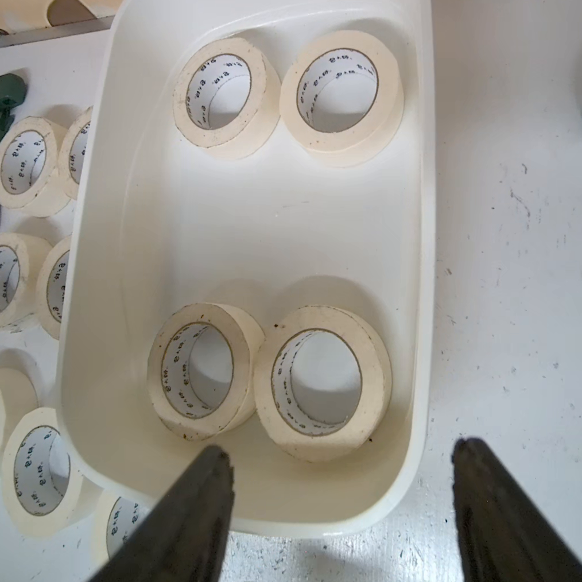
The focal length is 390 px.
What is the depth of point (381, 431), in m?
0.320
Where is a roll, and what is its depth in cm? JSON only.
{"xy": [229, 75], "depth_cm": 44.5}
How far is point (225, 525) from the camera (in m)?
0.094
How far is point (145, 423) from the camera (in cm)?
37.6
